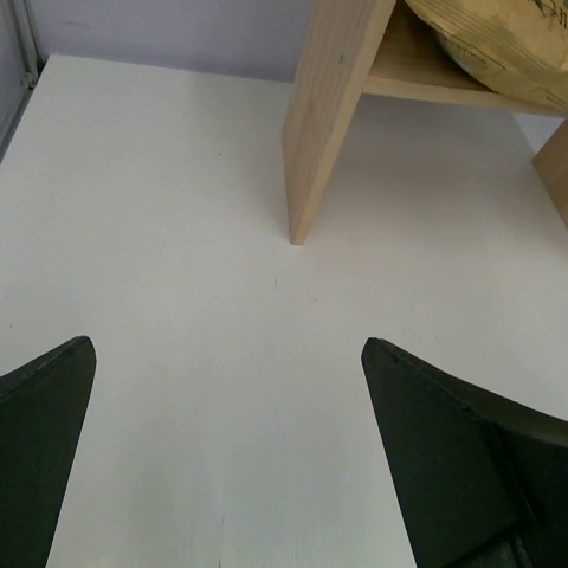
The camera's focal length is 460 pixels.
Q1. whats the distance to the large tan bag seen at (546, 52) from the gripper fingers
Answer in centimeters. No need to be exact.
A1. 34

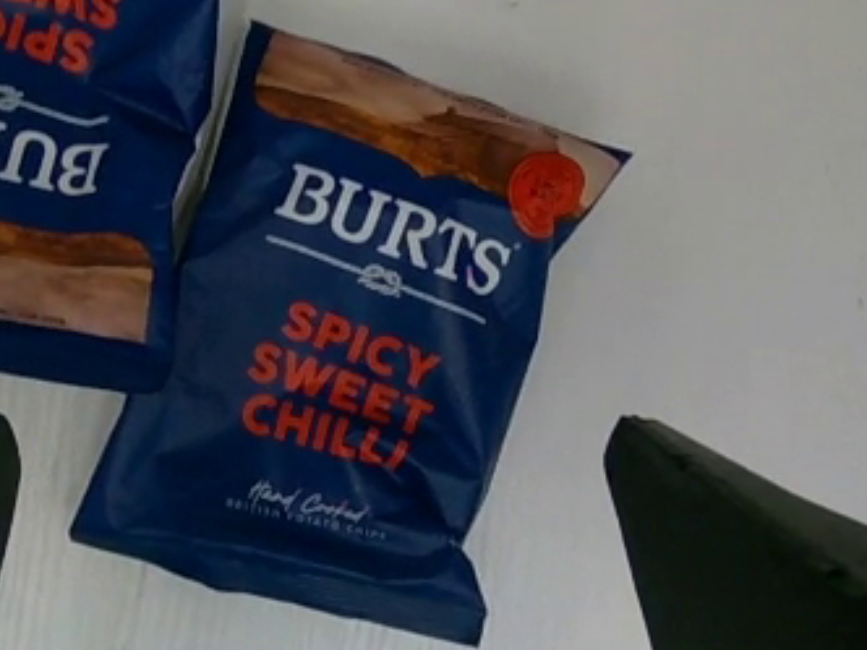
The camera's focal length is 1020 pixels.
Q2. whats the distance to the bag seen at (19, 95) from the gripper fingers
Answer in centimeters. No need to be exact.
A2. 22

